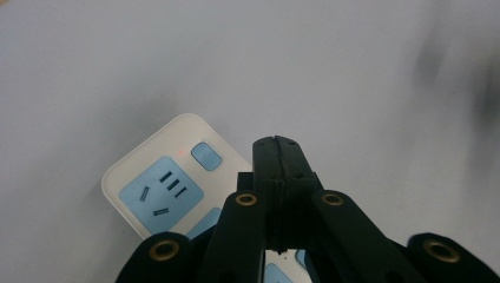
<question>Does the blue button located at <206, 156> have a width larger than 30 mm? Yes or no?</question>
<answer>no</answer>
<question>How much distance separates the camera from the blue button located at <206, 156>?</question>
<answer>approx. 15.4 cm</answer>
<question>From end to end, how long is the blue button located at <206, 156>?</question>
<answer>approx. 1.8 cm</answer>
